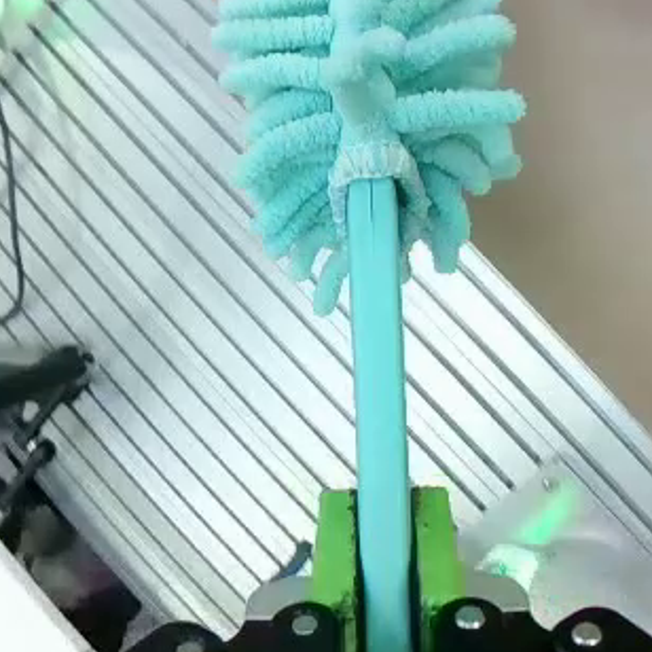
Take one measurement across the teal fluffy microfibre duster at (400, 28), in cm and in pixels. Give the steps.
Physical size ≈ 5.7 cm
Edge pixels: (233, 58), (498, 11)
Size in the image = √((498 - 233)² + (58 - 11)²) = 269 px
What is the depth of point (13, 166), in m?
0.67
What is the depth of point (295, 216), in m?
0.16
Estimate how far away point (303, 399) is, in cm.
60.7
